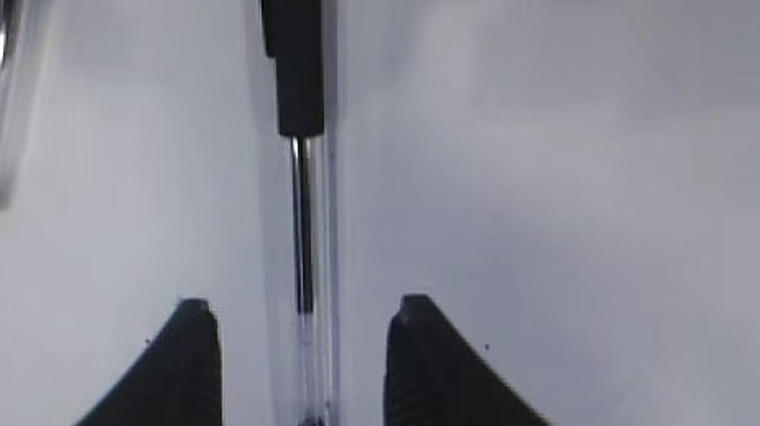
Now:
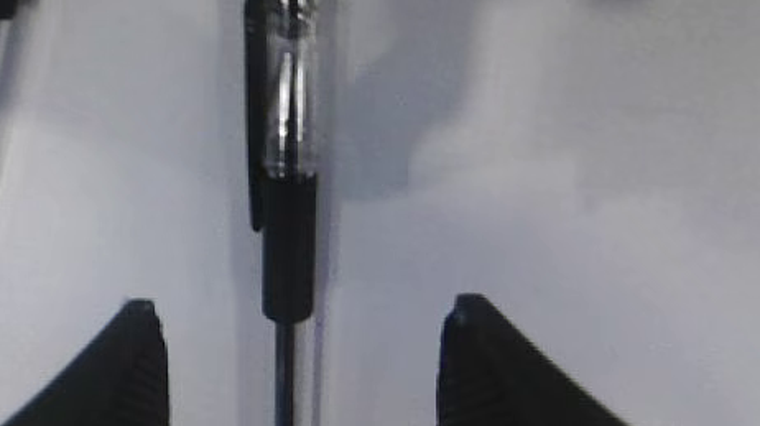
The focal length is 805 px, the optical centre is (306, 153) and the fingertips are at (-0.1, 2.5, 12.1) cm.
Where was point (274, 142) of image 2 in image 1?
out of view
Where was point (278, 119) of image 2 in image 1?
out of view
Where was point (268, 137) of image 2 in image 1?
out of view
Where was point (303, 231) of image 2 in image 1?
[311, 46]
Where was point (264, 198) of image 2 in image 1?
[274, 22]
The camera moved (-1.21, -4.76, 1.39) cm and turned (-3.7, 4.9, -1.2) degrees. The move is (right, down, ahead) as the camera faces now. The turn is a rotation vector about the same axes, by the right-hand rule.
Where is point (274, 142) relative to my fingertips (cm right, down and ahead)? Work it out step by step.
In image 1: out of view, so can't triangulate
Estimated depth ≈ 14.3 cm
Right of the camera = (x - centre x) · depth / focal length = (274 - 306) · 14.3 / 805 = -0.6 cm
Down from the camera = (y - centre y) · depth / focal length = (142 - 153) · 14.3 / 805 = -0.2 cm
From the fingertips = (right, down, depth) - fingertips = (-0.6, -0.2, 14.3) - (-0.1, 2.5, 12.1) = (-0.5, -2.7, 2.2) cm
If I closed now, would that point be between the fingertips? no
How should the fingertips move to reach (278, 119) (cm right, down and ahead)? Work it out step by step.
In image 1: out of view, so can't triangulate
Estimated depth ≈ 14.2 cm
Right of the camera = (x - centre x) · depth / focal length = (278 - 306) · 14.2 / 805 = -0.5 cm
Down from the camera = (y - centre y) · depth / focal length = (119 - 153) · 14.2 / 805 = -0.6 cm
From the fingertips = (right, down, depth) - fingertips = (-0.5, -0.6, 14.2) - (-0.1, 2.5, 12.1) = (-0.4, -3.1, 2.1) cm
If I closed now, would that point be between the fingertips? no
